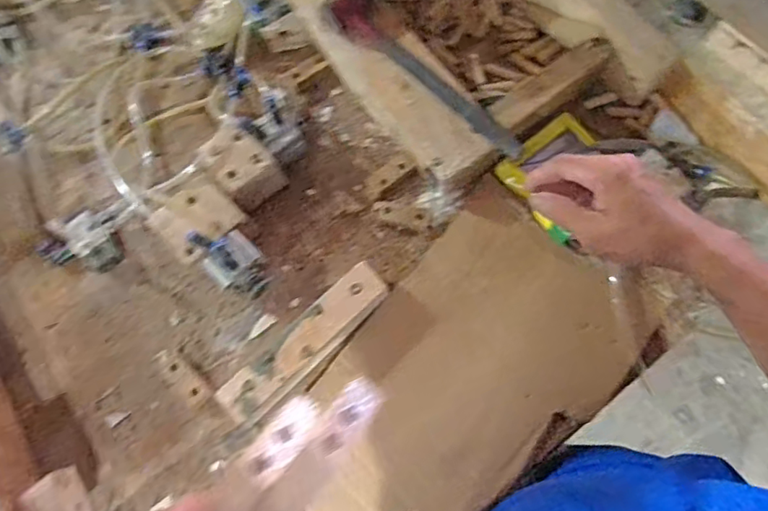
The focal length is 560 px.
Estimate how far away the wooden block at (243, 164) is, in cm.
69.7
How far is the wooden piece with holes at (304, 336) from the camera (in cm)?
60.7
